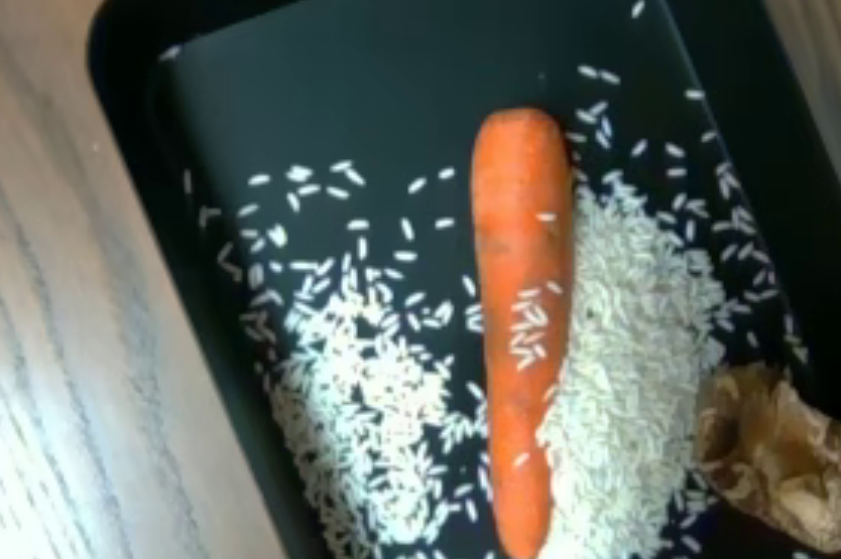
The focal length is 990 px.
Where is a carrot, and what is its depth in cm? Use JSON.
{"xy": [524, 179], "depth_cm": 29.0}
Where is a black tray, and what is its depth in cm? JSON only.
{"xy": [322, 43], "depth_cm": 30.9}
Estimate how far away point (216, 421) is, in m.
0.301
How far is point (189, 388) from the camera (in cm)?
30.1
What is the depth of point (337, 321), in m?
0.305
